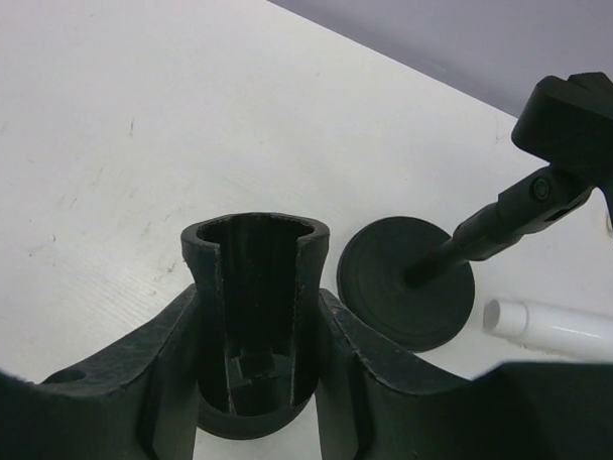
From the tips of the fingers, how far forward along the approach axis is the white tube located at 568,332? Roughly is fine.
roughly 8 centimeters
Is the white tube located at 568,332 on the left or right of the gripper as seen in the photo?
right
